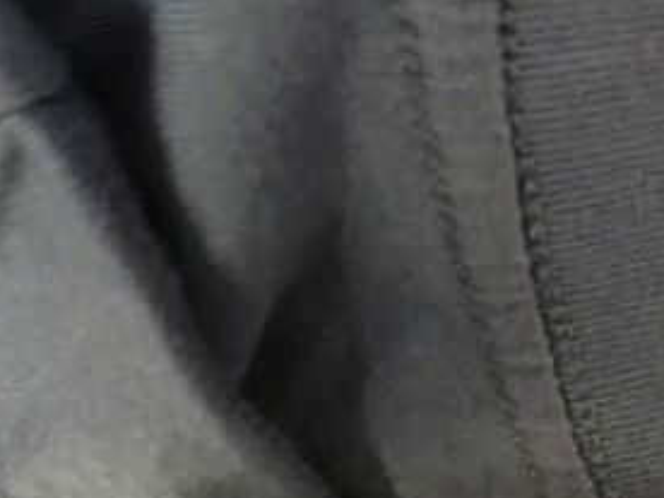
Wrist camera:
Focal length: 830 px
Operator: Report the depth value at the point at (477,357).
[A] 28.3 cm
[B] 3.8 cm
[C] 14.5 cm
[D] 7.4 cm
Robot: D
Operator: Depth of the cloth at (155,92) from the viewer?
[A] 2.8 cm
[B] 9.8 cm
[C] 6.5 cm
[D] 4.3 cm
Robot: C
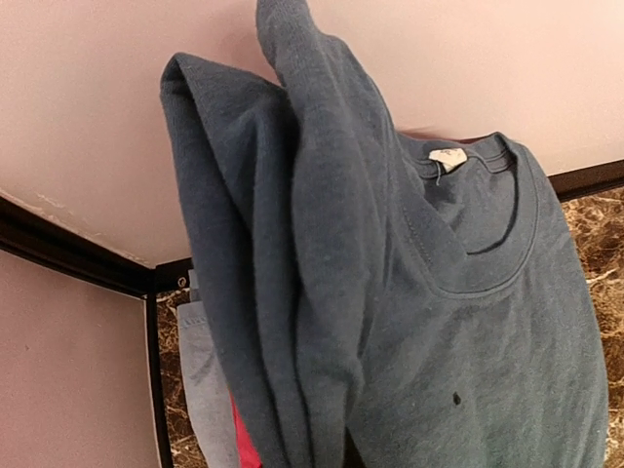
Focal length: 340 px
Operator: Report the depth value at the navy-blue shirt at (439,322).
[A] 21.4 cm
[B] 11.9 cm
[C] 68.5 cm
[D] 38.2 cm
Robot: A
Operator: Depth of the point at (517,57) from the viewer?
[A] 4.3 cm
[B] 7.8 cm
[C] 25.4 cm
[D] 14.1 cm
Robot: D
